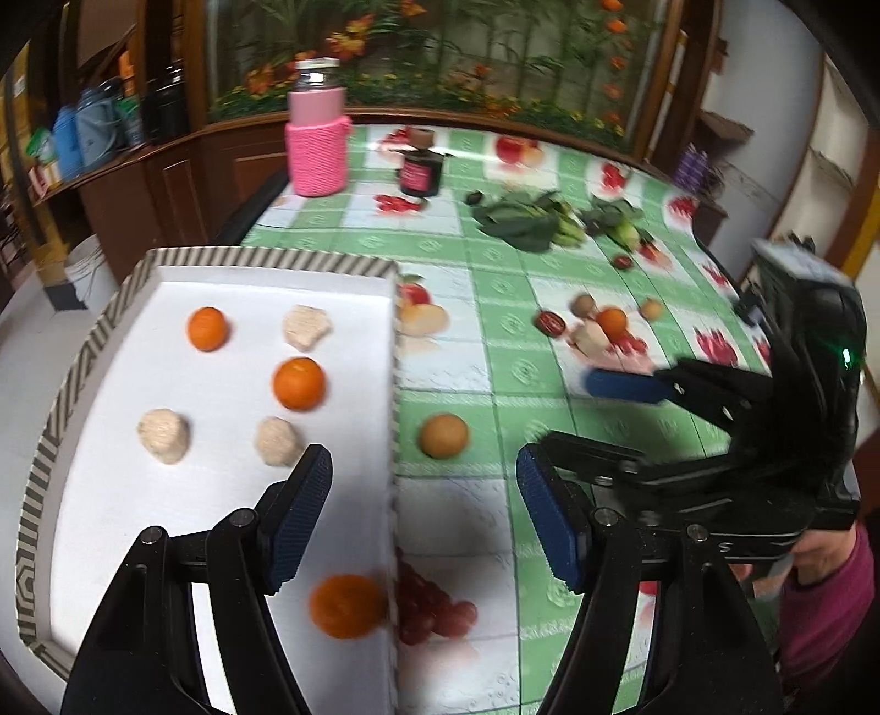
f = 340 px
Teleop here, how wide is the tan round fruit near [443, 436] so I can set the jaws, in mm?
28 mm or so.
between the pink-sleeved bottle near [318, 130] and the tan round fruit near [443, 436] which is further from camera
the pink-sleeved bottle
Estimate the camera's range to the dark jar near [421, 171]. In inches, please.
Somewhere near 15 in.
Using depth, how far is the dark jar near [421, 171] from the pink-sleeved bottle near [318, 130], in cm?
Straight line: 14 cm.
